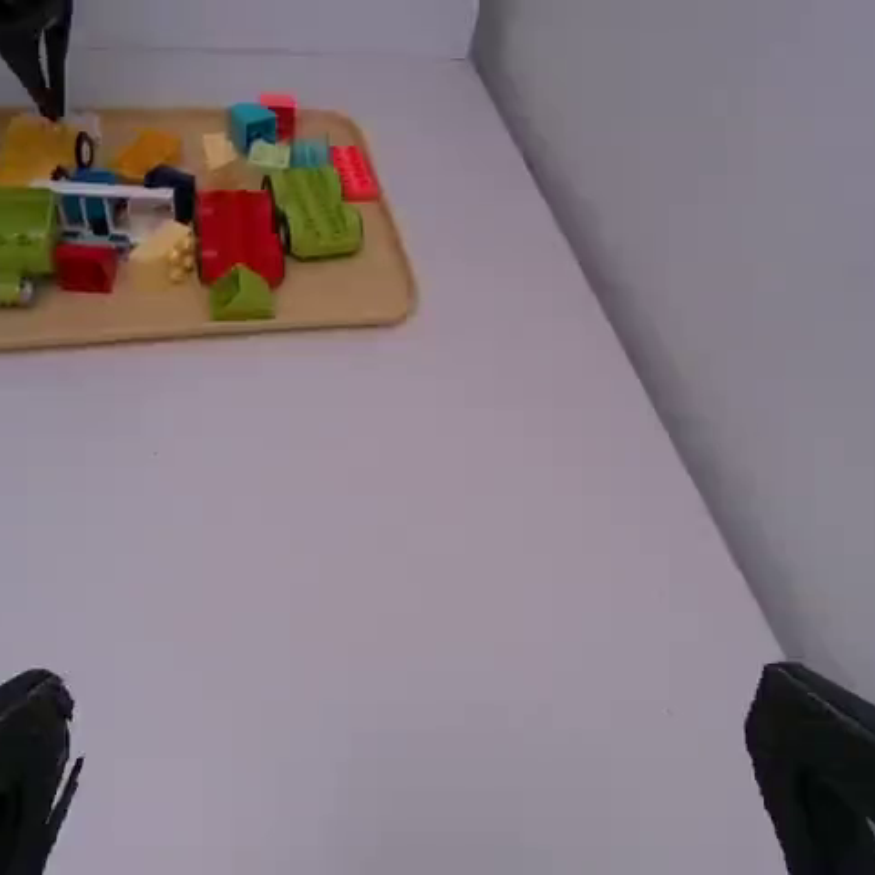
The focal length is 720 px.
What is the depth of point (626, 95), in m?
0.56
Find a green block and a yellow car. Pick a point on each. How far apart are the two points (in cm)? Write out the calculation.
Green block: pixel (243, 296), depth ≈ 48.6 cm
Yellow car: pixel (39, 146), depth ≈ 54.6 cm
Difference across the image ≈ 21.6 cm
Depth difference = 54.6 - 48.6 = 6.0 cm
Distance = √(difference across the image² + depth difference²) = √(21.6² + 6.0²) = 22.4 cm
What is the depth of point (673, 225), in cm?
52.3
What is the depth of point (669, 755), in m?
0.38
